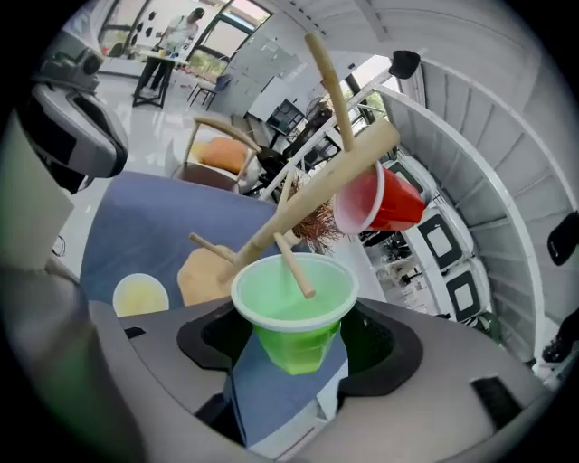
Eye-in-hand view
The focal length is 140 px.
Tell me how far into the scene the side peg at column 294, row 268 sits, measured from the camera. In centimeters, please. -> roughly 9.0 cm
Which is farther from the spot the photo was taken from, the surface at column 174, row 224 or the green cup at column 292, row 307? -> the surface at column 174, row 224
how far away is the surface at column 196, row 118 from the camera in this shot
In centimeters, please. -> roughly 45.6 cm
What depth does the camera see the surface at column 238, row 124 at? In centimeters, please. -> roughly 223.9 cm
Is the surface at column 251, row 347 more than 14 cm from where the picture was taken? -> yes
